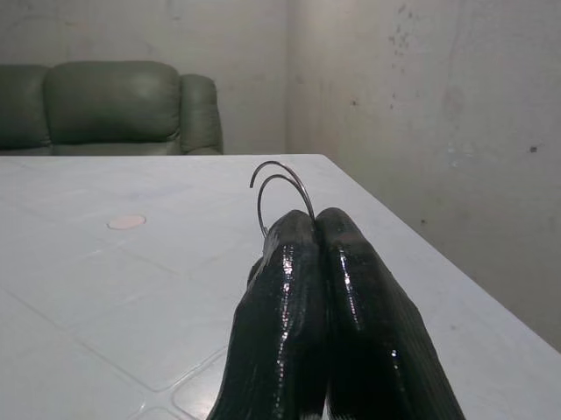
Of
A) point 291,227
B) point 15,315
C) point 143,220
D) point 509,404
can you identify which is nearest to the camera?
point 291,227

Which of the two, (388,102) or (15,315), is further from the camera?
(388,102)

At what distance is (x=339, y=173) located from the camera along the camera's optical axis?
2.472 feet

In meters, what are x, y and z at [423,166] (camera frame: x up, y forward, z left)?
(0.069, 0.674, -0.271)

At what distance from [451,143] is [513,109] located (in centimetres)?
12.6

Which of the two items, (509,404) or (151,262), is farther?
(151,262)

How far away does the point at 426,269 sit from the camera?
39.4 cm

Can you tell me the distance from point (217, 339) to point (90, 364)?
9.3cm

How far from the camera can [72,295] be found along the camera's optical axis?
1.100ft

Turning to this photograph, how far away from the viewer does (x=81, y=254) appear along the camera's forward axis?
40.8 cm

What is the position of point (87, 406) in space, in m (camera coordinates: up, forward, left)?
(-0.132, 0.228, 0.125)

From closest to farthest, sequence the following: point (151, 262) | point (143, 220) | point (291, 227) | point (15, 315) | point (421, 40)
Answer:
point (291, 227), point (15, 315), point (151, 262), point (143, 220), point (421, 40)

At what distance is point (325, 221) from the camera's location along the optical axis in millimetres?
91

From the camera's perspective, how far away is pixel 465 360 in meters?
0.269

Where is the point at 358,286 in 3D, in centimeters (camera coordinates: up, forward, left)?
(-1.5, 6.4, -1.4)

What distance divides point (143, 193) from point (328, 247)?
0.597m

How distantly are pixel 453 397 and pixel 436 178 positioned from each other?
0.637 m

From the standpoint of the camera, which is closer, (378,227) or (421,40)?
(378,227)

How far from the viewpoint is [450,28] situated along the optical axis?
1.920ft

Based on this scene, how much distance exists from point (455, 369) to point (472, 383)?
0.045 feet

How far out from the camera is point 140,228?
474 millimetres

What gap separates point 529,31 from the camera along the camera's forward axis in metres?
0.442

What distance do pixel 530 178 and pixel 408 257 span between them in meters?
0.193
